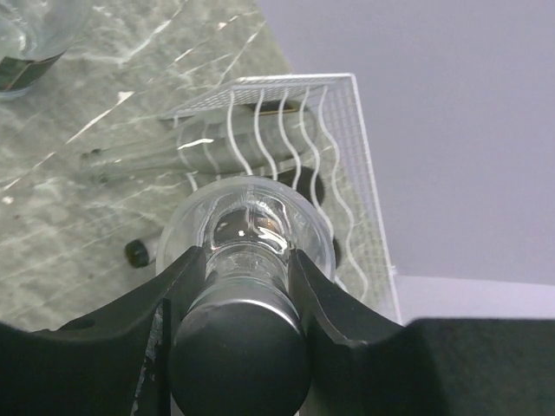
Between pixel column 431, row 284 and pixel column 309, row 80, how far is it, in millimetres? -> Approximately 571 millimetres
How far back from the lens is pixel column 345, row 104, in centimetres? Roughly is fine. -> Approximately 50 centimetres
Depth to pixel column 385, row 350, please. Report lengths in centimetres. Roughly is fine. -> Approximately 4 centimetres
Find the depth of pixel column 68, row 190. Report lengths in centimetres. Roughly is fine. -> Approximately 36 centimetres
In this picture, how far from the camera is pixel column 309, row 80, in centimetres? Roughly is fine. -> Approximately 43 centimetres
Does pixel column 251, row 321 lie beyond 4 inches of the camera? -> Nope
